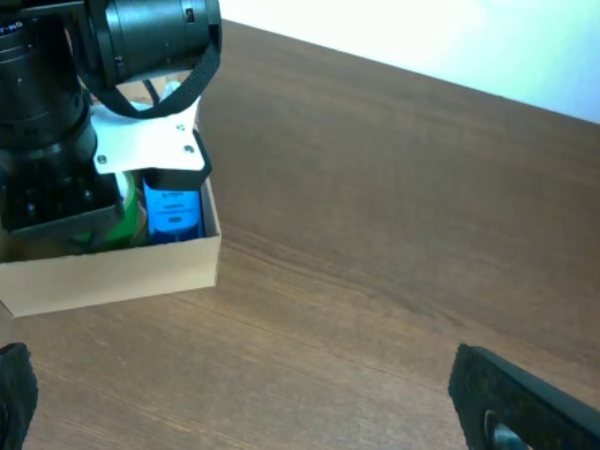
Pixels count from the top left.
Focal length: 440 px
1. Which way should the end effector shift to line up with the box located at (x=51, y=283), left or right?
Left
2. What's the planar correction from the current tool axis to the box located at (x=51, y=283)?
Left 0.166 meters; down 0.140 meters
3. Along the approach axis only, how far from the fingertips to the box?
0.233 meters
